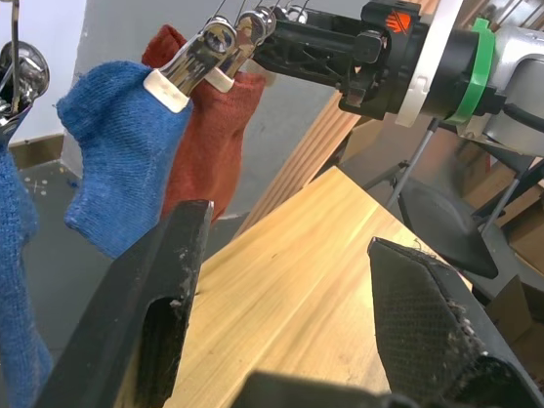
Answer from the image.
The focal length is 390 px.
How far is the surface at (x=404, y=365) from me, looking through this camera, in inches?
approx. 3.0 inches
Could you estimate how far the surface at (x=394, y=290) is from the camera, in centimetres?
approx. 8.5 centimetres
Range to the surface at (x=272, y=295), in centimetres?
approx. 40.5 centimetres
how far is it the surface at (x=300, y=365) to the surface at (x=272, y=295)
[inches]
approx. 3.1 inches
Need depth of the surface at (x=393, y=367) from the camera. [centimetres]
approx. 8.1 centimetres
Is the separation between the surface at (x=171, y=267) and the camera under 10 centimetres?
yes
